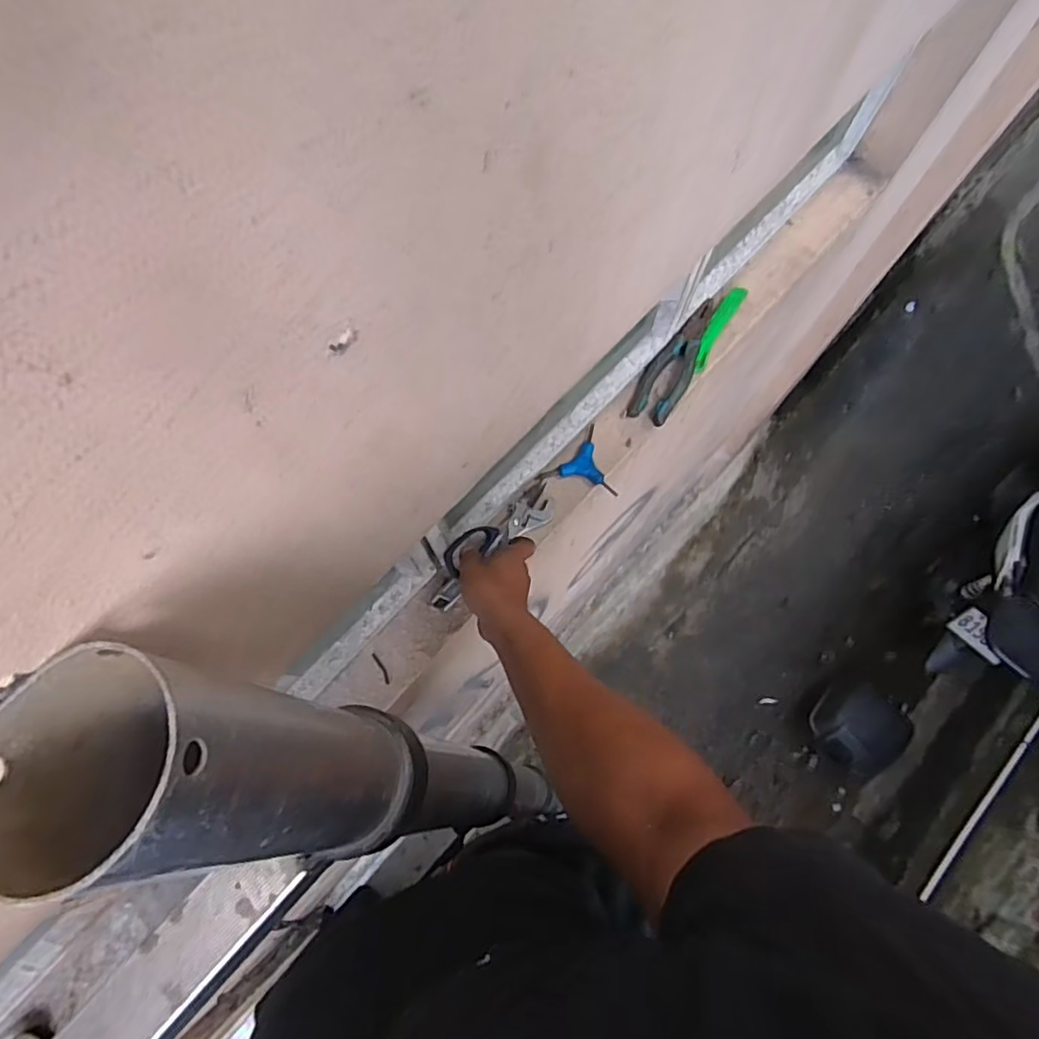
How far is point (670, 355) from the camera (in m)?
0.814
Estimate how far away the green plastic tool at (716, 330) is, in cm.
84.2
